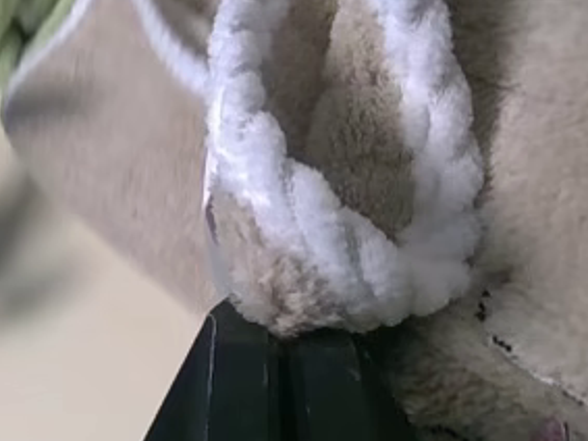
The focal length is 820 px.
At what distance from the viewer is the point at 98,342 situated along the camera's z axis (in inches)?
10.94

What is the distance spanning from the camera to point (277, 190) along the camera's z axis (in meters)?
0.112

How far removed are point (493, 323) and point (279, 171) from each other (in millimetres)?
38

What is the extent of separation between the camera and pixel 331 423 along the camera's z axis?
91 mm

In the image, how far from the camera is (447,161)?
0.423ft

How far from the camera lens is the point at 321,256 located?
0.358ft

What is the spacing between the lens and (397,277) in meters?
0.113

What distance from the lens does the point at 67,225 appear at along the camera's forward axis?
1.117 ft

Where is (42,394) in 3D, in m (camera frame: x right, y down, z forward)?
(-0.090, 0.063, 0.286)

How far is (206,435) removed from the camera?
8.8 centimetres

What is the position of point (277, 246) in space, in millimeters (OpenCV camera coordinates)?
(-2, 4, 111)

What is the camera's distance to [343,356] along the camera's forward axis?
0.339ft

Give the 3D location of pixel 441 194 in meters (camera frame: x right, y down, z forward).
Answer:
(0.022, -0.004, 0.127)
